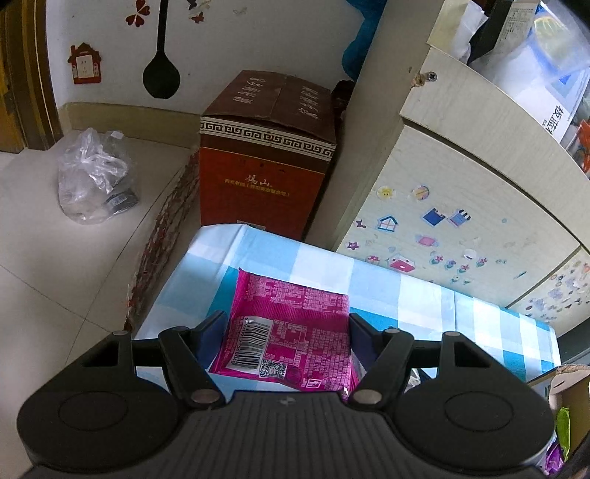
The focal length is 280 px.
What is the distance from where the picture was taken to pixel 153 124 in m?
0.70

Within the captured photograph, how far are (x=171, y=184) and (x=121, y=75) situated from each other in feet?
1.33

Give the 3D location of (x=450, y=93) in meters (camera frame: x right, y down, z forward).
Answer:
(0.104, -0.102, 0.130)

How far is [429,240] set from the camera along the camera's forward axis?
0.23 m

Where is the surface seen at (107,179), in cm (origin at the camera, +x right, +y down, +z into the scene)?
(-35.2, -14.4, 44.4)

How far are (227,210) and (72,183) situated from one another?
366 mm

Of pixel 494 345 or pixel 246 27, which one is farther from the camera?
pixel 246 27

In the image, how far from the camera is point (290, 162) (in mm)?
402

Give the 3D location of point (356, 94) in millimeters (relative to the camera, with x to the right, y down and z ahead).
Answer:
(120, -273, 404)

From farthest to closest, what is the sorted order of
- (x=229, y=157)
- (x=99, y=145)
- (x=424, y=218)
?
(x=99, y=145)
(x=229, y=157)
(x=424, y=218)

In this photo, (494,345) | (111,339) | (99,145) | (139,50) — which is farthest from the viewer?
(139,50)

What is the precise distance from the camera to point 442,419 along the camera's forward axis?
0.05 metres

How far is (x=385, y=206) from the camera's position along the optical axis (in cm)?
21.5

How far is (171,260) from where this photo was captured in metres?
0.52

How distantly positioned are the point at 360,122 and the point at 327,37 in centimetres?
34.5

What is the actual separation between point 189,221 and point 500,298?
1.925 ft

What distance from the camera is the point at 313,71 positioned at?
1.744 ft

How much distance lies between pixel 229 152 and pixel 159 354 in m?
0.37

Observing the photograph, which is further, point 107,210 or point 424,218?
point 107,210

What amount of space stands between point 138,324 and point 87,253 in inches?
8.81

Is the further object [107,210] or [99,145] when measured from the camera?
[107,210]

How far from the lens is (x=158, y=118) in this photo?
26.85 inches

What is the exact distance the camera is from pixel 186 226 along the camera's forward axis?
564 mm
